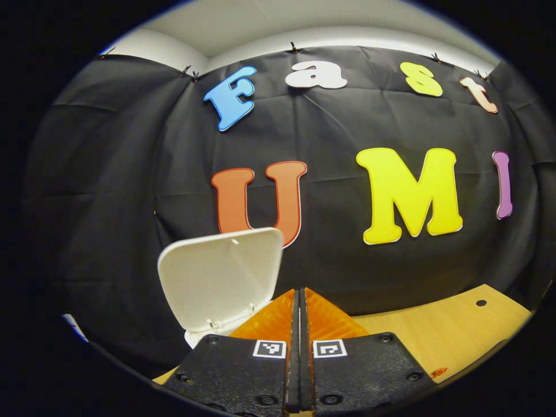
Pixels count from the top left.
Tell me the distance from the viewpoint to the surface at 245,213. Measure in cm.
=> 54.2 centimetres
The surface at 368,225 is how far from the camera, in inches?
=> 17.6 inches
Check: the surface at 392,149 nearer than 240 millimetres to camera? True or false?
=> false
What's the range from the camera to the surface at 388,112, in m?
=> 0.439 metres
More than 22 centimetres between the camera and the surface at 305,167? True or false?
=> true
